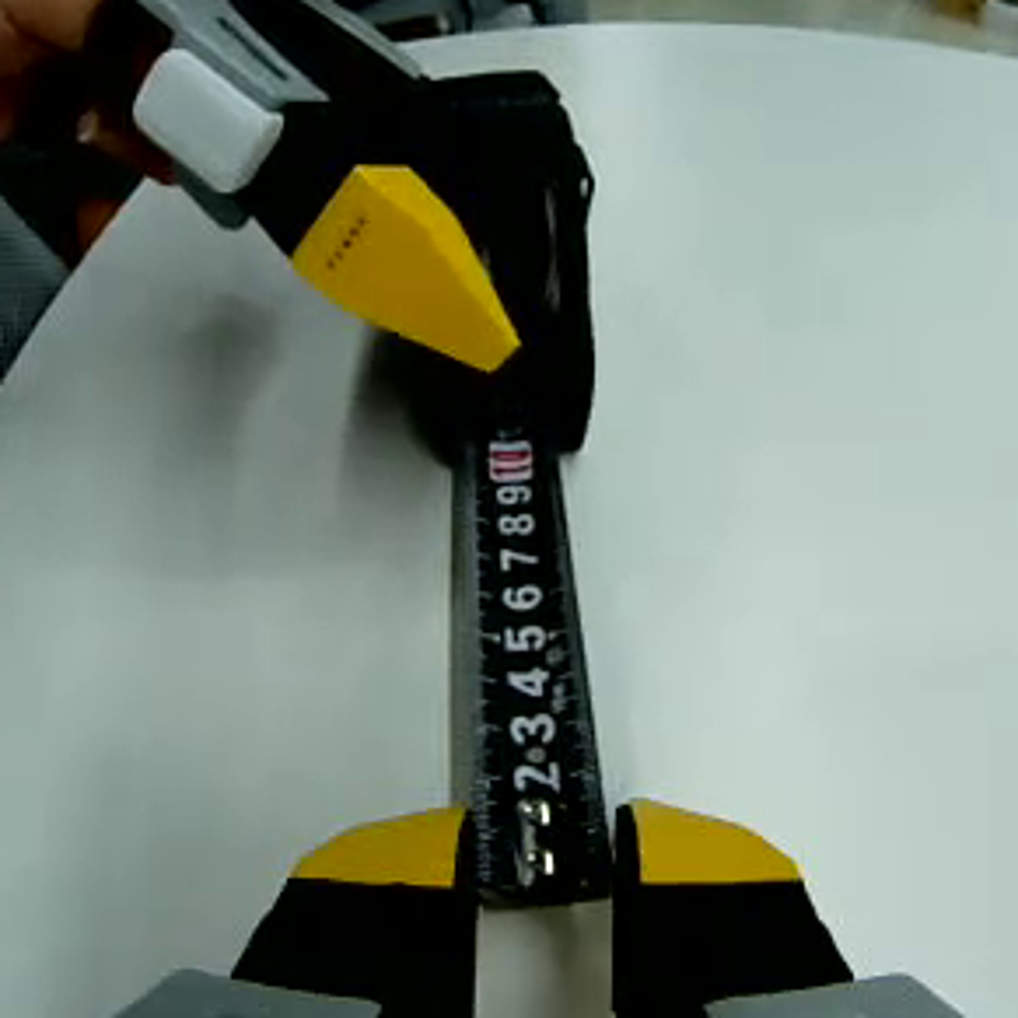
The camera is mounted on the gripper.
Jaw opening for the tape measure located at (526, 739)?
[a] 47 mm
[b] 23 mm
[b] 23 mm
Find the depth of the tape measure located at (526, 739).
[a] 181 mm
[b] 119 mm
[b] 119 mm
